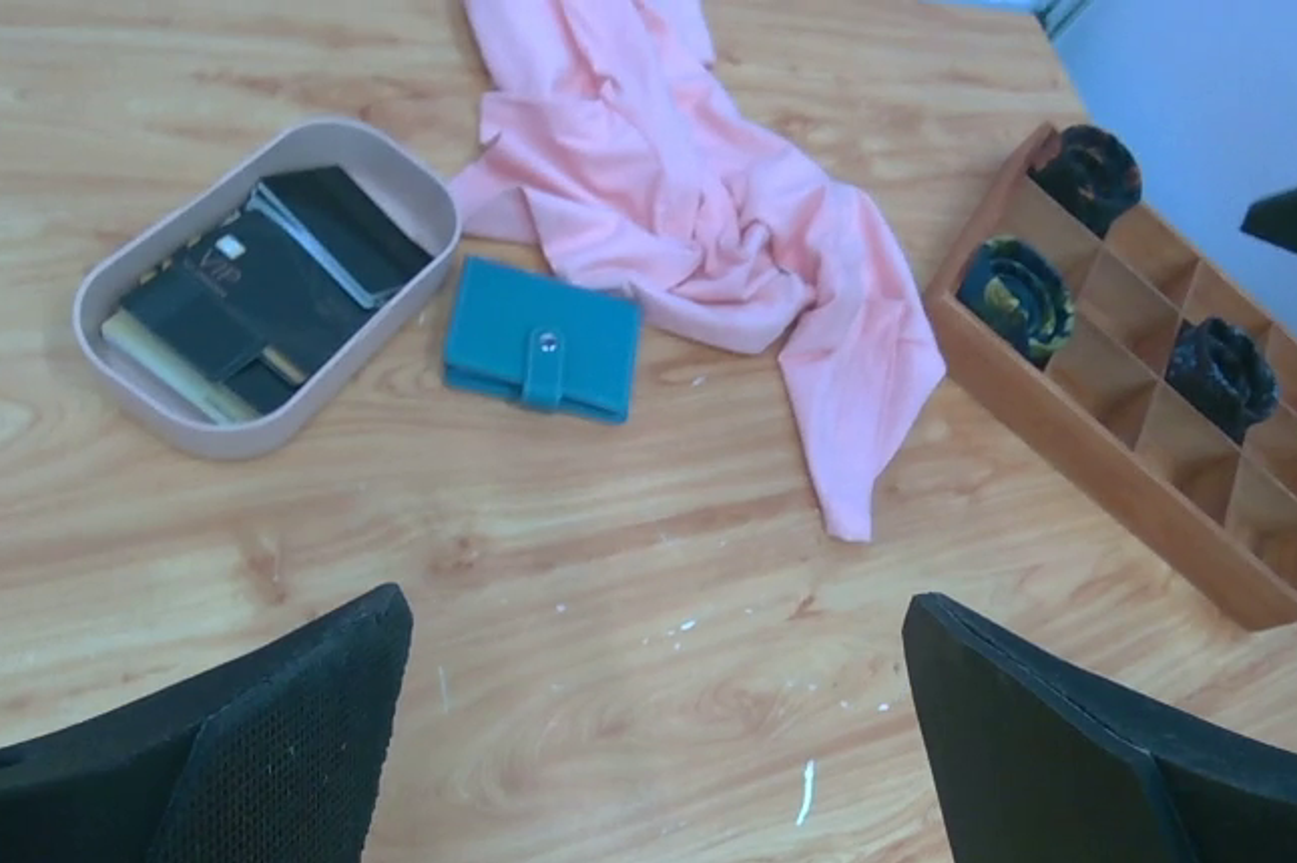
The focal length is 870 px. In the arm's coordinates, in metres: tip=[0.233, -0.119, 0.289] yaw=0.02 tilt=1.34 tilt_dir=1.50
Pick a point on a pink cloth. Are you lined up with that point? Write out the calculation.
Pink cloth: at (683, 211)
Going straight down, the gripper lands at: (430, 782)
Offset right in the picture ≈ 0.103 m
Offset up in the picture ≈ 0.339 m
Picture right, in the arm's axes = (cos(yaw), sin(yaw)) = (cos(0.02), sin(0.02)) = (1.000, 0.020)
Picture up, in the arm's axes = (-sin(yaw), cos(yaw)) = (-0.020, 1.000)
Move = offset right × picture right + offset up × picture up = 0.103 × (1.000, 0.020) + 0.339 × (-0.020, 1.000) = (0.096, 0.341) m
Target = tip + move = (0.233, -0.119) + (0.096, 0.341) = (0.329, 0.222) m
Length of the move = √(0.096² + 0.341²) = 0.354 m
Lined up (within 0.02 m)? 0.354 ≥ 0.02, so no
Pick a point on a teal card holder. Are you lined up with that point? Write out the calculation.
Teal card holder: at (541, 346)
Going straight down, the gripper lands at: (430, 782)
Offset right in the picture ≈ 0.025 m
Offset up in the picture ≈ 0.225 m
Picture right, in the arm's axes = (cos(yaw), sin(yaw)) = (cos(0.02), sin(0.02)) = (1.000, 0.020)
Picture up, in the arm's axes = (-sin(yaw), cos(yaw)) = (-0.020, 1.000)
Move = offset right × picture right + offset up × picture up = 0.025 × (1.000, 0.020) + 0.225 × (-0.020, 1.000) = (0.021, 0.226) m
Target = tip + move = (0.233, -0.119) + (0.021, 0.226) = (0.254, 0.107) m
Length of the move = √(0.021² + 0.226²) = 0.227 m
Lined up (within 0.02 m)? 0.227 ≥ 0.02, so no
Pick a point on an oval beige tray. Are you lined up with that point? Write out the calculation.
Oval beige tray: at (322, 141)
Going straight down, the gripper lands at: (430, 782)
Offset right in the picture ≈ -0.105 m
Offset up in the picture ≈ 0.310 m
Picture right, in the arm's axes = (cos(yaw), sin(yaw)) = (cos(0.02), sin(0.02)) = (1.000, 0.020)
Picture up, in the arm's axes = (-sin(yaw), cos(yaw)) = (-0.020, 1.000)
Move = offset right × picture right + offset up × picture up = -0.105 × (1.000, 0.020) + 0.310 × (-0.020, 1.000) = (-0.111, 0.308) m
Target = tip + move = (0.233, -0.119) + (-0.111, 0.308) = (0.122, 0.189) m
Length of the move = √((-0.111)² + 0.308²) = 0.327 m
Lined up (within 0.02 m)? 0.327 ≥ 0.02, so no
